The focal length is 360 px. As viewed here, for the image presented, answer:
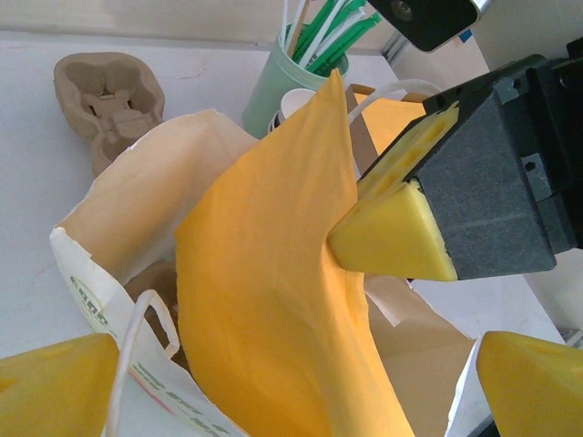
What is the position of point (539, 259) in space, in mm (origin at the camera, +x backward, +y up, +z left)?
(-110, -13, -77)

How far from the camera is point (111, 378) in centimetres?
9.2

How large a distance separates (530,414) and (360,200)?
75 millimetres

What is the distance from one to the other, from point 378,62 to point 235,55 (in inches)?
14.32

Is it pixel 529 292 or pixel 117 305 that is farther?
pixel 529 292

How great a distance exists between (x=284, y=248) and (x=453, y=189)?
0.067 m

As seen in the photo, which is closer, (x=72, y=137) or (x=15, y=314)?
(x=15, y=314)

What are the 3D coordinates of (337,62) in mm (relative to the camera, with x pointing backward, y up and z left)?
(-505, 221, -64)

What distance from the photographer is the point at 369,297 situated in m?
0.252

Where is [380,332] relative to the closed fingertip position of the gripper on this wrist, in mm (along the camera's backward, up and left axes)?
(-159, -46, -61)

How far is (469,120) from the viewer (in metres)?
0.103

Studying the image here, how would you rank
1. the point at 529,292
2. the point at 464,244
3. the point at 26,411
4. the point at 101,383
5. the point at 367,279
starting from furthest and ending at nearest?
1. the point at 529,292
2. the point at 367,279
3. the point at 464,244
4. the point at 101,383
5. the point at 26,411

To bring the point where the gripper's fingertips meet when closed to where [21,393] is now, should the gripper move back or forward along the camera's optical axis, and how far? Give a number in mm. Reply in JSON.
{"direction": "back", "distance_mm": 29}

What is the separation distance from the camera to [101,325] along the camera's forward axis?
0.176m

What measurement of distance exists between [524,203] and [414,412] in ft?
0.484

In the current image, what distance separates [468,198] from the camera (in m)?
0.106

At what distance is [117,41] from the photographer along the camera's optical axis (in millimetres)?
552

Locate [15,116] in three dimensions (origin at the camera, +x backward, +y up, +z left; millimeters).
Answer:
(-427, 122, 333)

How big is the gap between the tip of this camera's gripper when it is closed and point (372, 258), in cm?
4.3

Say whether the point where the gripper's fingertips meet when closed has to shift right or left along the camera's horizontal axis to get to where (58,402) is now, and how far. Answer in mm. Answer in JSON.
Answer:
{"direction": "left", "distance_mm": 49}

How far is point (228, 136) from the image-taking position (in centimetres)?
21.4

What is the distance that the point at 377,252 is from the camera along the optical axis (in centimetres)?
11.8

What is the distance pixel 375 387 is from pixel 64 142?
0.466m

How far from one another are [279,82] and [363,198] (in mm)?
384

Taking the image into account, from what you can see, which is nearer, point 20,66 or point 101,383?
point 101,383

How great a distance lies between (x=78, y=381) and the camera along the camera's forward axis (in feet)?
0.258

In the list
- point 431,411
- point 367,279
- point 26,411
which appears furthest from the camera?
point 367,279
